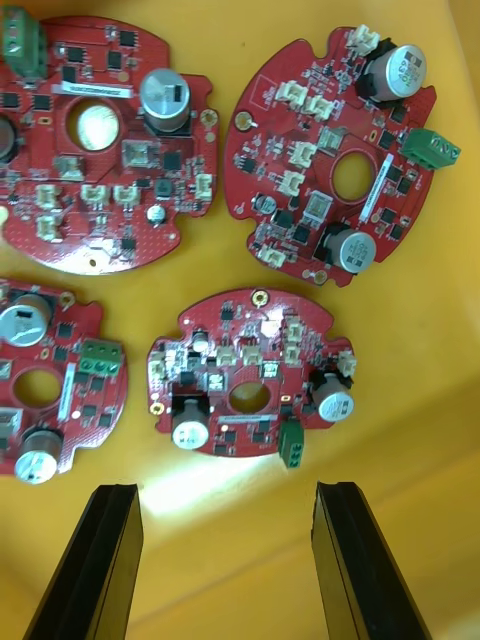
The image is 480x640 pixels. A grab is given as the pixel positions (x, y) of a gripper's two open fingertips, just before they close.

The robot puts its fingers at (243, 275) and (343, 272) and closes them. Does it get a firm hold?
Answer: No

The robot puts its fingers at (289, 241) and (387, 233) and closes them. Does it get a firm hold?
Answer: Yes

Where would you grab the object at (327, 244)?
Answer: [[320, 289], [360, 197]]

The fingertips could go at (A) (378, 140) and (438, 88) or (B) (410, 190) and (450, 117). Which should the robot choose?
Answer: B

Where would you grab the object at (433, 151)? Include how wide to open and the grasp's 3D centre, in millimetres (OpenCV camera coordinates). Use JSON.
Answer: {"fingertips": [[403, 187], [445, 111]], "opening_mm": 32, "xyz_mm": [78, -64, 156]}

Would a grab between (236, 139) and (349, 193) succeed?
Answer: Yes

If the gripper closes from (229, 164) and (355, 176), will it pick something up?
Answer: Yes

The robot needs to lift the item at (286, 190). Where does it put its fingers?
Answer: [[262, 153], [327, 183]]

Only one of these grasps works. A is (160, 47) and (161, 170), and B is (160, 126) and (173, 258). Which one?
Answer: A

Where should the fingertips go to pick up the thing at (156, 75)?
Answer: [[111, 116], [217, 103]]

